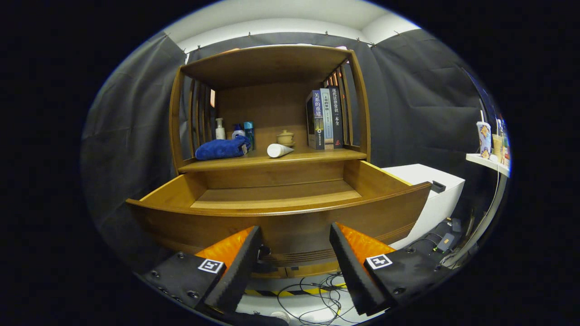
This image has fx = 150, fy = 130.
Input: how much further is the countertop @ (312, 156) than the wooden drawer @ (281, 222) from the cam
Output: 251 millimeters
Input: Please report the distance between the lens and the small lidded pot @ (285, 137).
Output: 612 millimeters
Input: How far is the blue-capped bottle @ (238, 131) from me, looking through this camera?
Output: 620 millimeters
